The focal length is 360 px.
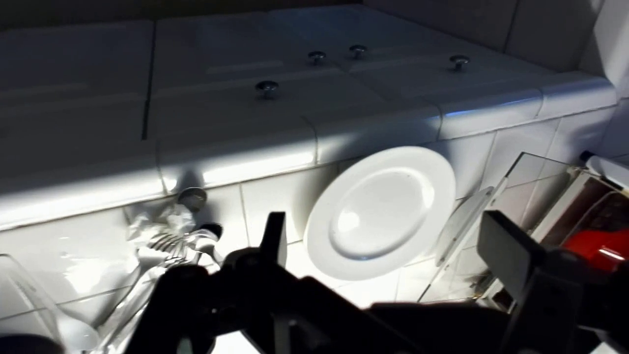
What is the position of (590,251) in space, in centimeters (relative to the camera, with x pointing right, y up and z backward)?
(38.8, -10.2, -51.2)

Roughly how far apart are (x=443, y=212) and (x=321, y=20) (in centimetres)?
61.9

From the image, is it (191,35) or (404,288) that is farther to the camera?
(191,35)

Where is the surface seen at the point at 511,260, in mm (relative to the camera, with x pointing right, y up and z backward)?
(72, -30, -135)

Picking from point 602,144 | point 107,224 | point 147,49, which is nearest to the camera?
point 107,224

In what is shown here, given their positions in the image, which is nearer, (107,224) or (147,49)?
(107,224)

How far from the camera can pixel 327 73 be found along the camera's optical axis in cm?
56.2

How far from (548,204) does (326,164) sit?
16.79 inches

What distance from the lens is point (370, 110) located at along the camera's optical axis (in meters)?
0.422

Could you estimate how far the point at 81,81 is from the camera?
540 millimetres

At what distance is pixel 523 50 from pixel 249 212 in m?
0.529

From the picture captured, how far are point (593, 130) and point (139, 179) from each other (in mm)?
610

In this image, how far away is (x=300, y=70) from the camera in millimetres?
576

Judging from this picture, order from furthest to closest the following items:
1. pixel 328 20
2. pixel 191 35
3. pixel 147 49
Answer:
pixel 328 20, pixel 191 35, pixel 147 49

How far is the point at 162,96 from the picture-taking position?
1.610ft

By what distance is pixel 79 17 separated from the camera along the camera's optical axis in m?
0.931

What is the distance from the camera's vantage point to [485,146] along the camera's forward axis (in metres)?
0.474

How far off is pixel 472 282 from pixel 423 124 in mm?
383

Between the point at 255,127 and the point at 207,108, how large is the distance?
10.0 cm

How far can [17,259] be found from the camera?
34.3cm

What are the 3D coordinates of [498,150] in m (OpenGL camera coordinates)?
(0.245, 0.039, -0.488)

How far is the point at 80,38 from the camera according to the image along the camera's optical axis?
0.757 m

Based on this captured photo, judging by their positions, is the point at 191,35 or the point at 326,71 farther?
the point at 191,35
